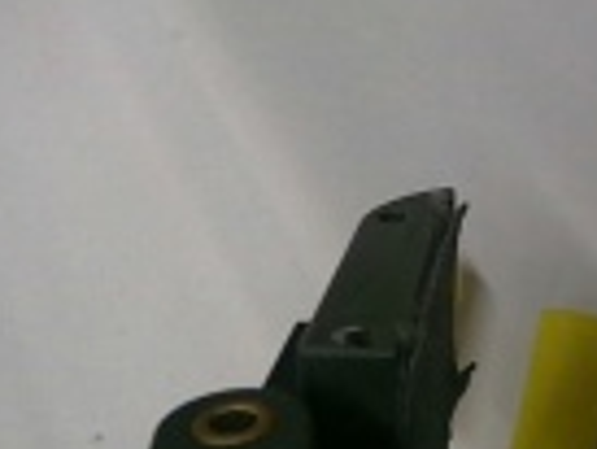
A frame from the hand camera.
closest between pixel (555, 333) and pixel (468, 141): pixel (555, 333)
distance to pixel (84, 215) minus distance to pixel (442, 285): 8.4 centimeters
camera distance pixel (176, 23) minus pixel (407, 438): 11.3 centimeters
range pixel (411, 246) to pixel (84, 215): 9.5 centimeters
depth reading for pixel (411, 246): 8.8 centimeters
